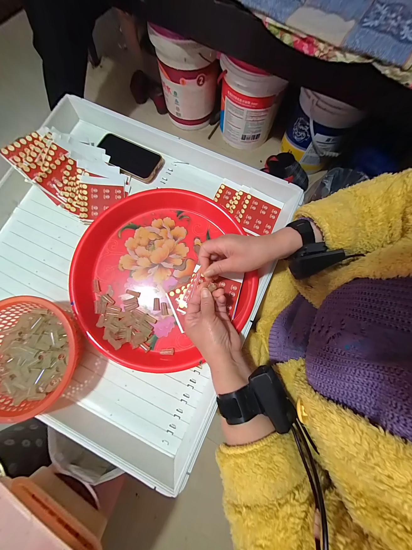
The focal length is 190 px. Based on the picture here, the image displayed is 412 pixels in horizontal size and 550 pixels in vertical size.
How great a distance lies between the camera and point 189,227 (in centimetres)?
39.1

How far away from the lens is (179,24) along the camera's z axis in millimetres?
681

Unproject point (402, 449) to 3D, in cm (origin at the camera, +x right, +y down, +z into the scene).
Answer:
(12.5, 11.1, 11.8)

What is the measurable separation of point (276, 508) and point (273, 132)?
4.304 feet

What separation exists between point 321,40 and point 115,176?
0.649 m

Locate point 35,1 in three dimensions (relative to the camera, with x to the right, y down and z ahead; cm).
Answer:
(-55.6, -89.4, 60.8)

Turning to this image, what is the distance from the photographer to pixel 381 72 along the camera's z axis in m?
0.476

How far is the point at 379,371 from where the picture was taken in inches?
5.86

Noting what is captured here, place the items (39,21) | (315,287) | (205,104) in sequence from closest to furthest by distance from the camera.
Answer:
(315,287), (39,21), (205,104)

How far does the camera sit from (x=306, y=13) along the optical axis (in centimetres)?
49.9

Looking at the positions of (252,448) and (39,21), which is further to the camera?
(39,21)

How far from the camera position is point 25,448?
0.531 m

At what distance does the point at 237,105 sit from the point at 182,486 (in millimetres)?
1245

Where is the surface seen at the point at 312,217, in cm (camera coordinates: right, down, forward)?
(15.4, -8.4, 26.9)

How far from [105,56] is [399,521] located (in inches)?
88.88

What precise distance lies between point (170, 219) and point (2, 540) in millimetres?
715

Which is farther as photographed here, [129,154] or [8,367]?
[129,154]

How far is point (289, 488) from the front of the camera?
20.1cm

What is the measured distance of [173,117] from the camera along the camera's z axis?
41.66 inches

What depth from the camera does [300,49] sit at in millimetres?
525

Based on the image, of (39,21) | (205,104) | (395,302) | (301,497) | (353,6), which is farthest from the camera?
(205,104)

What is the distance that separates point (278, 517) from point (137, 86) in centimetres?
165.7

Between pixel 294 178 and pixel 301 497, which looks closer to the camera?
pixel 301 497
